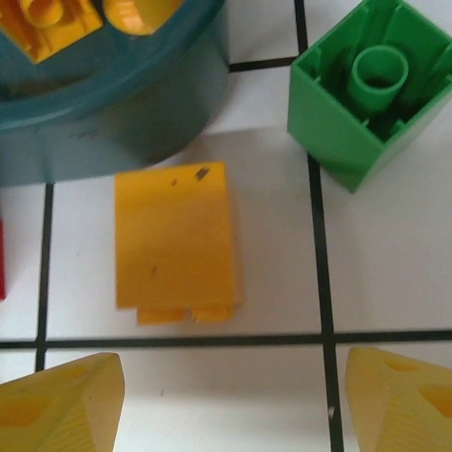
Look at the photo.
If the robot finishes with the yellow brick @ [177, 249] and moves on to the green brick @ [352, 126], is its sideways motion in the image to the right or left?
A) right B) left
A
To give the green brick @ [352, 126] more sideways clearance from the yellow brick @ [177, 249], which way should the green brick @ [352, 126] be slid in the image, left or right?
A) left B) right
B
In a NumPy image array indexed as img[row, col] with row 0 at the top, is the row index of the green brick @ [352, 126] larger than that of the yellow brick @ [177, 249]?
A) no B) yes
A
